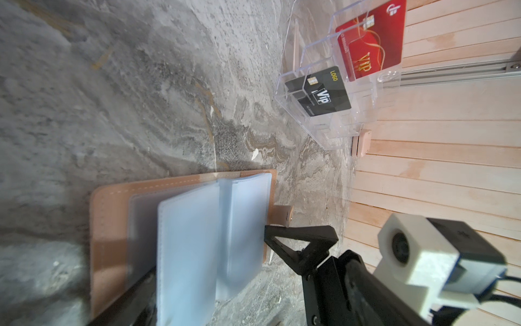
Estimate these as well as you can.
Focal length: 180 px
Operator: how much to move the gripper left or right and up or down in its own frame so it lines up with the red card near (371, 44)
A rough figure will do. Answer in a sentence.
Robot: It's 117 mm to the right and 108 mm up in the gripper's frame.
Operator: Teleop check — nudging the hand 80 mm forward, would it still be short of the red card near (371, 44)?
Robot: yes
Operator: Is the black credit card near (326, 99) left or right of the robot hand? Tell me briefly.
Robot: That's right.
